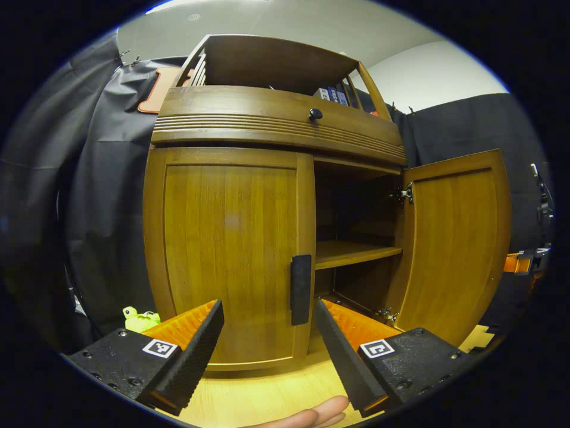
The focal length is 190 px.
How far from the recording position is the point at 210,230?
0.831ft

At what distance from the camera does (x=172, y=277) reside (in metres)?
0.229

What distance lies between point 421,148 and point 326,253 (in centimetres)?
105.6

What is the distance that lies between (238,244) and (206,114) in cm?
24.1

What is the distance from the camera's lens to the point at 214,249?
0.835ft

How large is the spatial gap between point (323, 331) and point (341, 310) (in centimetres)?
2.3

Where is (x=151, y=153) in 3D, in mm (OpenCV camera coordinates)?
(-198, -105, 219)

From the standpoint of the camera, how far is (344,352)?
2.81 inches

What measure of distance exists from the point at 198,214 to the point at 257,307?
190mm

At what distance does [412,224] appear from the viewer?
37.0 cm

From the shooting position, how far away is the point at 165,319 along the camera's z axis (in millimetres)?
216

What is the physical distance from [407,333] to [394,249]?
378 mm

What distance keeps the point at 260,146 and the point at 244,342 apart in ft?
1.273

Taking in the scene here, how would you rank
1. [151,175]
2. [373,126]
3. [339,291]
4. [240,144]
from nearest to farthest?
[151,175]
[240,144]
[373,126]
[339,291]

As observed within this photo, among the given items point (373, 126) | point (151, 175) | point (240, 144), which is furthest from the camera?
point (373, 126)

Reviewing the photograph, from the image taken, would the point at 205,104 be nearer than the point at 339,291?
Yes

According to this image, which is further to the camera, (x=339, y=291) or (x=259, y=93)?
(x=339, y=291)

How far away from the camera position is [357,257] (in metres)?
0.353

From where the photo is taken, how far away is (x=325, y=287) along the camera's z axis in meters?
0.742

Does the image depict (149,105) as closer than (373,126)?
No

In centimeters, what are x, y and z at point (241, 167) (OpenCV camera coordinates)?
(-6.4, -7.9, 27.2)

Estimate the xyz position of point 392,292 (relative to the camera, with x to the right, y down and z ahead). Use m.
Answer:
(0.304, 0.241, 0.423)

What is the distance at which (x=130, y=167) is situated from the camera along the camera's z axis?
44.9 cm
